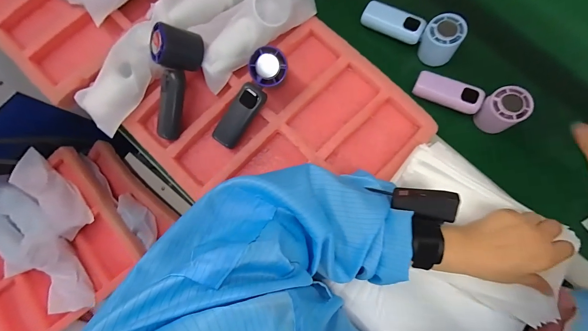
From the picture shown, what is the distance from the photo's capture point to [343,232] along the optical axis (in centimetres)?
30.1

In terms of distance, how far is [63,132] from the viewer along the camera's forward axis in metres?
0.616

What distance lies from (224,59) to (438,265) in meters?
0.393

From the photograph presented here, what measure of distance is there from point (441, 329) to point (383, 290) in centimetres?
8.9

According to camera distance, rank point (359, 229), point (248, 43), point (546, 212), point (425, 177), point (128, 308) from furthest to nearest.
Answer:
point (546, 212) > point (248, 43) > point (425, 177) > point (359, 229) > point (128, 308)

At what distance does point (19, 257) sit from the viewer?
0.564 meters

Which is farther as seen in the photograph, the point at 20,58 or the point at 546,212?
the point at 546,212

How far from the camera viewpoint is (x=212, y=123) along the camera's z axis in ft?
1.376

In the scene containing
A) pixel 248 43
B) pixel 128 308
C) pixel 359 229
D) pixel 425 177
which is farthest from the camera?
pixel 248 43

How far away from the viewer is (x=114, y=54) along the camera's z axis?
1.245ft

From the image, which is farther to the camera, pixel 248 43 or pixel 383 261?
pixel 248 43

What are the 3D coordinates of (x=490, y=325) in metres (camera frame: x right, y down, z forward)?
(0.258, 0.210, 0.357)

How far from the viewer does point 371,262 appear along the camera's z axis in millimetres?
304

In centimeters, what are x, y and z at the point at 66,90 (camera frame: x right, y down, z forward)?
(-36.0, -11.9, 43.0)

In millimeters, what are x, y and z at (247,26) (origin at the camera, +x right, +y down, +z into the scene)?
(-68, -202, 394)

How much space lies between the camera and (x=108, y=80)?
383 millimetres

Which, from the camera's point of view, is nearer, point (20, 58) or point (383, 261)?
point (383, 261)

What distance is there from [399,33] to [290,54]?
0.174 meters

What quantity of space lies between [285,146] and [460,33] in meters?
0.298

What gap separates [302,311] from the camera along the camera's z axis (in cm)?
20.6

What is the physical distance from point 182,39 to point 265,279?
0.315 metres

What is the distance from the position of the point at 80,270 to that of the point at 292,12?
65.4cm

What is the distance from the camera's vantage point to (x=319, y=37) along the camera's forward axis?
0.425 metres
